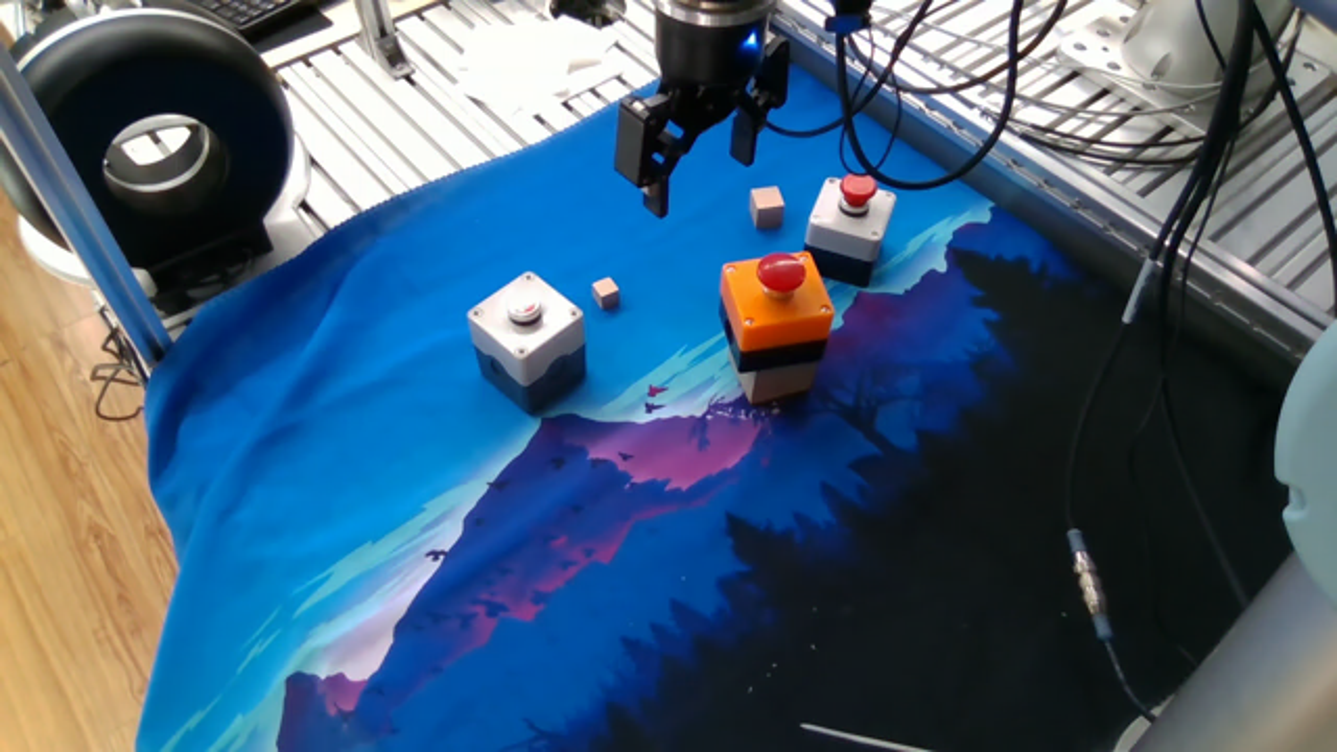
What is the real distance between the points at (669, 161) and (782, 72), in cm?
11.1
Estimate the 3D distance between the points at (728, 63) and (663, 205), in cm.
12.5
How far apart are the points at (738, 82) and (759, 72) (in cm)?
5.9
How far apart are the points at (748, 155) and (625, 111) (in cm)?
14.1
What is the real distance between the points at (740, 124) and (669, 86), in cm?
10.6
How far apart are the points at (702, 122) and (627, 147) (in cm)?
5.5
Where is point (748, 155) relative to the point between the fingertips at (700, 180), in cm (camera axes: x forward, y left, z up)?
0.9, -3.8, 2.1
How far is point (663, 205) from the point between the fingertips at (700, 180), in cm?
4.9
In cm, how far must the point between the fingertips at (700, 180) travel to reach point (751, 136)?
5.0
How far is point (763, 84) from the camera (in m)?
0.732
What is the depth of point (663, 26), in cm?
62.2
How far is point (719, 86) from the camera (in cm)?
66.9
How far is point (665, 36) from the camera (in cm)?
62.5
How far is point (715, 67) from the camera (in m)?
0.623
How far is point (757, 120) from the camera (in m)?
0.723
